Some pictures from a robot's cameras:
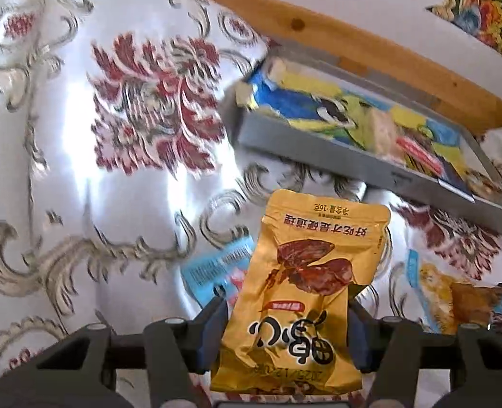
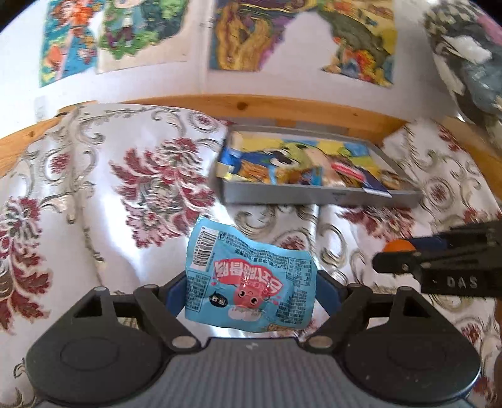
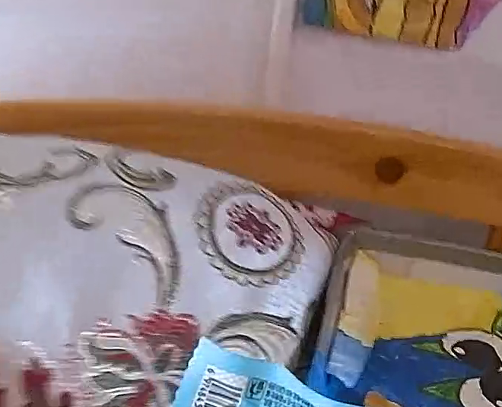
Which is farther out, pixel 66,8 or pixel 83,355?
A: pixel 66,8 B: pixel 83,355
A

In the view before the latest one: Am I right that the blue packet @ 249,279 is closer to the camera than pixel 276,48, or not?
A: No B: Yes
B

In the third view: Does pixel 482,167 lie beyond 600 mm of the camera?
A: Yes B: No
B

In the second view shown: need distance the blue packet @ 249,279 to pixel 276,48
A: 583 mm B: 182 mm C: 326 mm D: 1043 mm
A

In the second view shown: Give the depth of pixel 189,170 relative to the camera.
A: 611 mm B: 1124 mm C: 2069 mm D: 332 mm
D

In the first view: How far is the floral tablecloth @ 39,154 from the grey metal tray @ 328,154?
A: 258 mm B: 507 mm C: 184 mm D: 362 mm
A

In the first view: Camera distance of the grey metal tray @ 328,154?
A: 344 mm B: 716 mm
A

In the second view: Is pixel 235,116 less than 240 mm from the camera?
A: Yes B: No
B

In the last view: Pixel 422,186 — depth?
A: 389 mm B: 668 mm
A

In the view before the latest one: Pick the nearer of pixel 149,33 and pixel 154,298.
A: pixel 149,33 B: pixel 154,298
B

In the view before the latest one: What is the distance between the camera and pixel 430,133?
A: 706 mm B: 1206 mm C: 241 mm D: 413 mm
D

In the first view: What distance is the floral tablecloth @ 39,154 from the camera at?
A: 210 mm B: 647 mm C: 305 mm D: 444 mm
A

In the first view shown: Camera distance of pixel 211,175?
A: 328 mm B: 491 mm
A

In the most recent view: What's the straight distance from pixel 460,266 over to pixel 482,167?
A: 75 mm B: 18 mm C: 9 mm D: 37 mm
A

